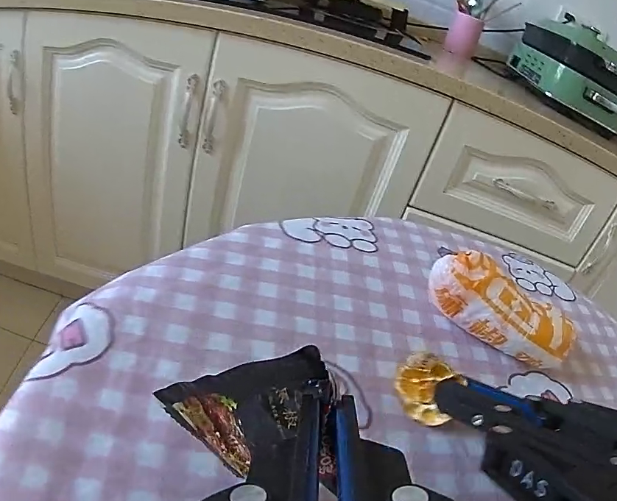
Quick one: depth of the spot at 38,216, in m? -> 0.956 m.
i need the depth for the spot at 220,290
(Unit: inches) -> 10.8 in.
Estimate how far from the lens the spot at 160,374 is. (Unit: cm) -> 21.5 cm.
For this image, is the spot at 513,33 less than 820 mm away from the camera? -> No.
